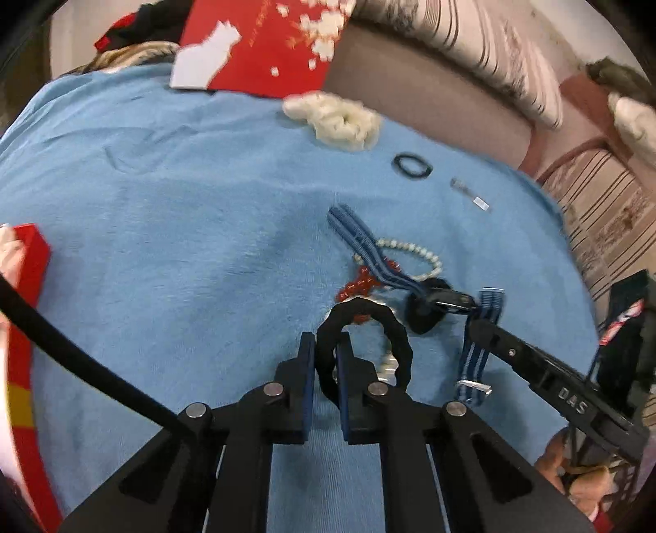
the blue blanket near x=185, y=230 camera range: 153 mm
shallower of the spot at x=280, y=406 and the spot at x=171, y=237: the spot at x=280, y=406
camera depth of the spot at x=278, y=475: 101 mm
the spot at x=193, y=149 or the spot at x=290, y=294 nearer camera: the spot at x=290, y=294
the spot at x=436, y=327 camera distance: 182 mm
the spot at x=342, y=391 depth (from camera): 79 mm
